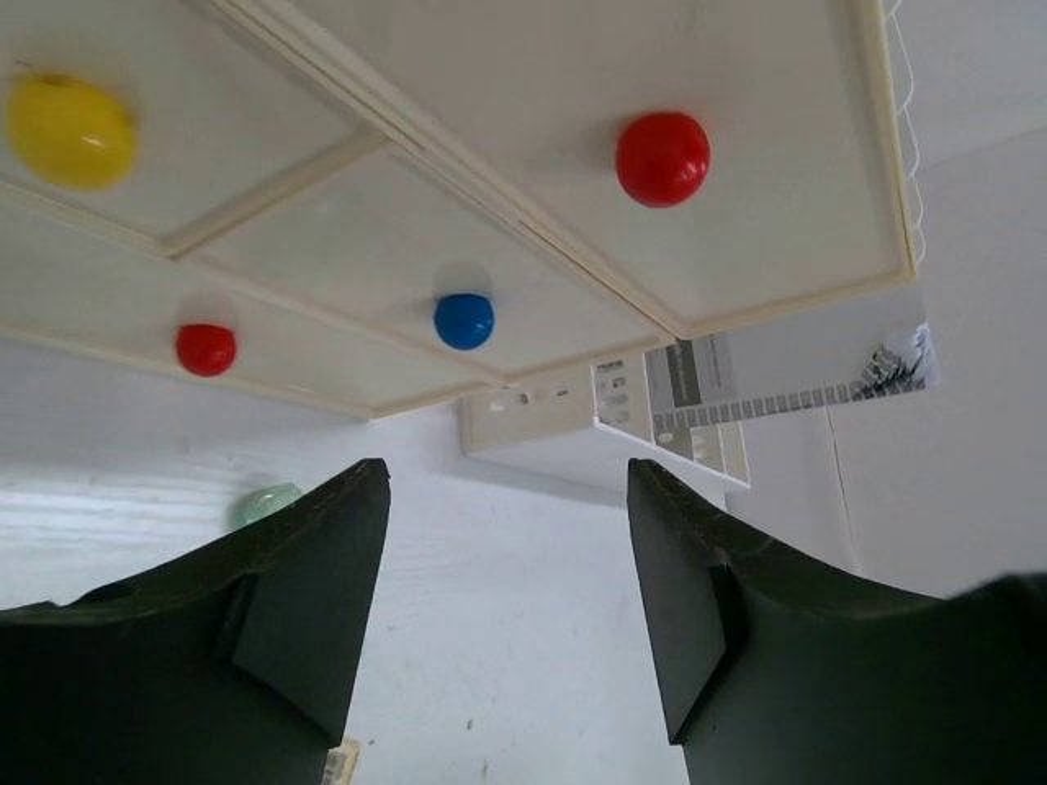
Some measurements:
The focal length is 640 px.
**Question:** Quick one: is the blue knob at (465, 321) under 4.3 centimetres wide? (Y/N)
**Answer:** Y.

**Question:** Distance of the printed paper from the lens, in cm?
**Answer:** 45.3 centimetres or so.

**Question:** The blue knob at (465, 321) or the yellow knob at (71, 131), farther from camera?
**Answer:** The blue knob lies farther out.

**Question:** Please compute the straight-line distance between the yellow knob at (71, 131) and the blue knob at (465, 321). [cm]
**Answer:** approx 11.0 centimetres

